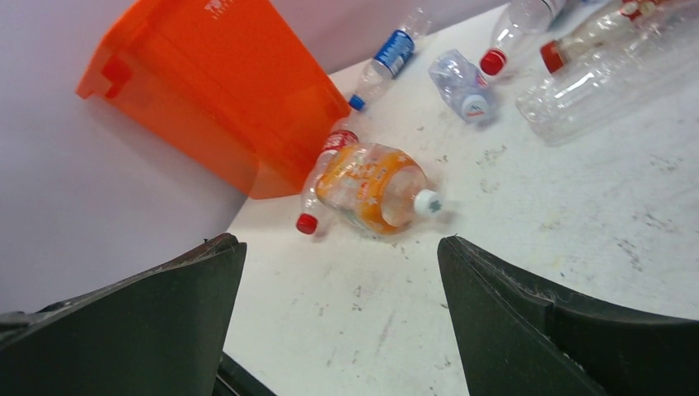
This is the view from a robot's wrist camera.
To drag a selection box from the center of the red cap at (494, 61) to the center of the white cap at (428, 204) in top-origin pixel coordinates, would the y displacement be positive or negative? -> positive
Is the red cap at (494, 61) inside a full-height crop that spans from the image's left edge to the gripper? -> no
